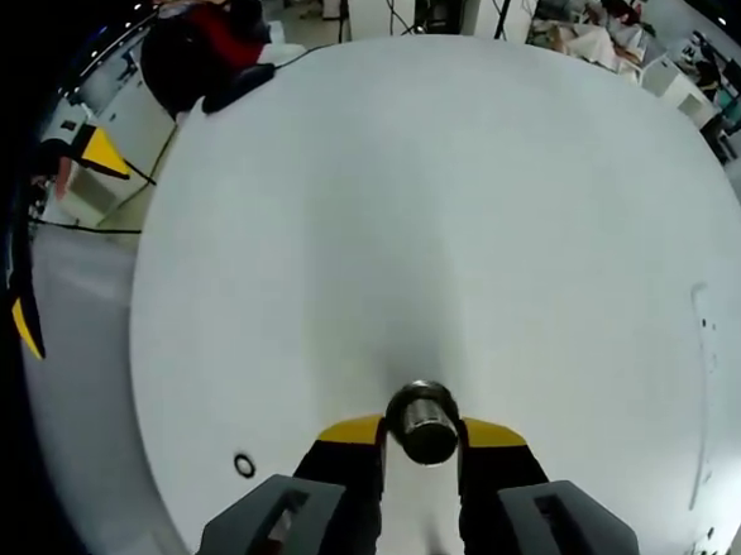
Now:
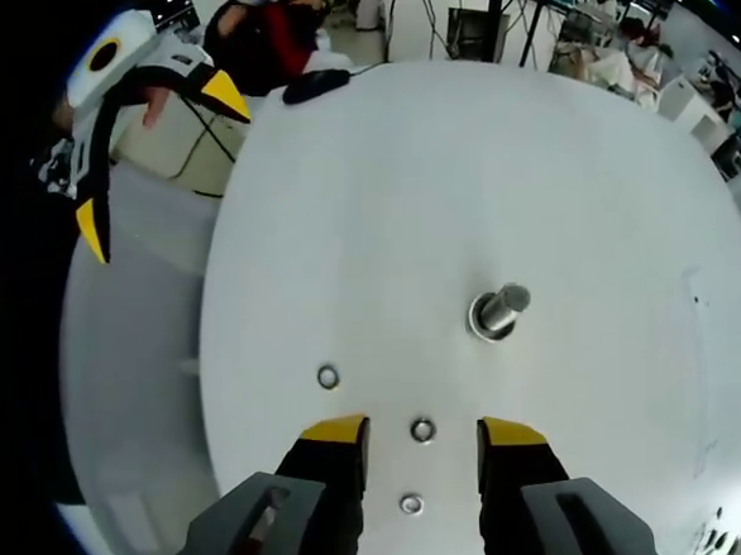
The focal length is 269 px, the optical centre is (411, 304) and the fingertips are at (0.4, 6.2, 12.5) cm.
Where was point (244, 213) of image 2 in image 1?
[170, 235]
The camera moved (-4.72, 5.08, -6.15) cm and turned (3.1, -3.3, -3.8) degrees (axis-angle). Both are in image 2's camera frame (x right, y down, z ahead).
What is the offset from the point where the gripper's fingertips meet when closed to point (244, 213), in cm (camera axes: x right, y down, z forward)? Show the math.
In image 1: (170, 235)
Lens distortion: too large to triangulate
Estimated depth ≈ 23.8 cm
Right of the camera ≈ -18.0 cm
Down from the camera ≈ -9.9 cm
Offset = (right, down, depth) - fingertips = (-18.0, -9.9, 23.8) - (0.4, 6.2, 12.5) = (-18.4, -16.1, 11.3) cm
Between the fingers? no
